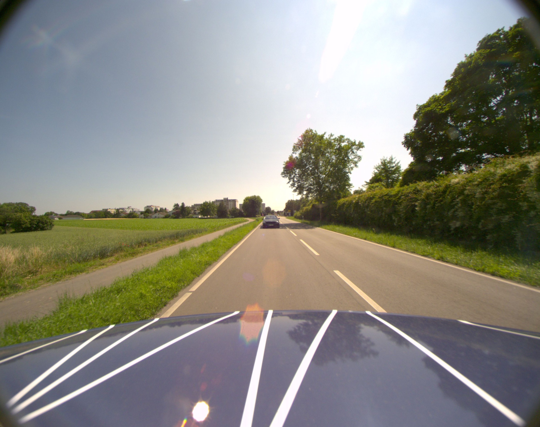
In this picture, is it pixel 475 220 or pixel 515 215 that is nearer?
pixel 515 215

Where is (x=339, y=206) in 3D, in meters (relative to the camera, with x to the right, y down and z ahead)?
(7.59, -0.98, 21.04)

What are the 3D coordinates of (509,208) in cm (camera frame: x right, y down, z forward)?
(746, -22, 593)

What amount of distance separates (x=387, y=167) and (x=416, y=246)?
1937 cm

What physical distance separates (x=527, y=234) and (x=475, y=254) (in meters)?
1.31

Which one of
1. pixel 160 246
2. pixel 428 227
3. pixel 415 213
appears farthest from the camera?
pixel 160 246

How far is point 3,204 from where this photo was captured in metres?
52.7

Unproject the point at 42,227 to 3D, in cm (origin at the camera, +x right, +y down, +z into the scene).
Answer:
(-4479, 231, 3715)

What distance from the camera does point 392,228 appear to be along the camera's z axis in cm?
1198

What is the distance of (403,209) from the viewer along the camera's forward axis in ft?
34.2

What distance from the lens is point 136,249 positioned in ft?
40.2

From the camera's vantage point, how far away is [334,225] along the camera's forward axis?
20319 millimetres

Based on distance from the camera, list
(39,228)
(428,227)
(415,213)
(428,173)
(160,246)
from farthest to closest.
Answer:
(39,228) > (160,246) > (428,173) > (415,213) > (428,227)

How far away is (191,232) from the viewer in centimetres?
2021

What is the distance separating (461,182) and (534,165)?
7.42 ft

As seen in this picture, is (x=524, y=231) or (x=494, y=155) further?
(x=494, y=155)

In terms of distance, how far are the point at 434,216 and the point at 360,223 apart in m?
7.75

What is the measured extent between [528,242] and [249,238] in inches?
467

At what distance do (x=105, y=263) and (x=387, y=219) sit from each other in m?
16.2

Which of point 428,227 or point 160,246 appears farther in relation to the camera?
point 160,246

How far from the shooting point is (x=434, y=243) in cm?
798

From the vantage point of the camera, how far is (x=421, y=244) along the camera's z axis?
8.06 m

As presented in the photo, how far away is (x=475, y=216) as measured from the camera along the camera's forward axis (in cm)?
688
